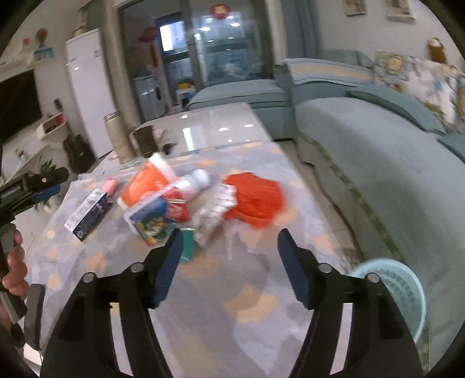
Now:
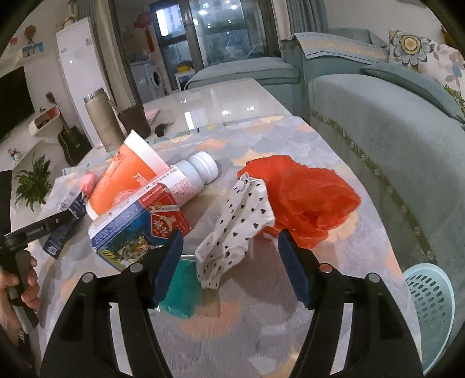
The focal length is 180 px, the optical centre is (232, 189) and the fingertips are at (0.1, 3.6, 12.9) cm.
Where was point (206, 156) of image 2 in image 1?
[202, 172]
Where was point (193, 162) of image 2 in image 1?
[193, 175]
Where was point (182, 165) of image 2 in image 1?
[186, 177]
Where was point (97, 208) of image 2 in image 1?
[128, 201]
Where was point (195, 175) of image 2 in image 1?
[195, 184]
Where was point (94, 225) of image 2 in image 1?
[128, 211]
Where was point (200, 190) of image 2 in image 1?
[198, 193]
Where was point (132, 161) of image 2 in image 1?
[154, 172]
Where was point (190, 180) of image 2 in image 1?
[192, 186]
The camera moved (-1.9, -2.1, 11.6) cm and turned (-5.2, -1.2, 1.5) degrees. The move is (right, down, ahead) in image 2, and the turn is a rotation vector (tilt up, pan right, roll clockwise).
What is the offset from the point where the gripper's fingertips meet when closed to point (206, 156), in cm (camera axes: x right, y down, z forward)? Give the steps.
Same point in image 1: (202, 172)
Lens distortion: small
Without the rotation = (202, 172) rotated by (5.2, 1.2, -1.5) degrees = (205, 156)
Parallax in x = 205 − 206 = -1 px, too small to triangulate
Depth by eye ≈ 21.3 cm
Right of the camera = (x − centre x) × depth ÷ focal length = (206 − 232) × 21.3 ÷ 180 = -3.1 cm
Down from the camera = (y − centre y) × depth ÷ focal length = (156 − 189) × 21.3 ÷ 180 = -3.9 cm
From the fingertips = (right, down, depth) − fingertips = (-3.1, -3.9, 21.3) − (0.1, 3.6, 12.9) = (-3.2, -7.5, 8.4) cm
If I closed now, would that point be between the fingertips? no
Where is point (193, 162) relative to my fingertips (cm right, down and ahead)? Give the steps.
Same point in image 1: (193, 175)
Lens distortion: small
Without the rotation = (193, 175) rotated by (5.2, 1.2, -1.5) degrees = (196, 159)
Parallax in x = 196 − 193 = 3 px, too small to triangulate
Depth by eye ≈ 20.6 cm
Right of the camera ≈ -4.7 cm
Down from the camera ≈ -3.2 cm
From the fingertips = (right, down, depth) − fingertips = (-4.7, -3.2, 20.6) − (0.1, 3.6, 12.9) = (-4.8, -6.8, 7.7) cm
If I closed now, would that point be between the fingertips? no
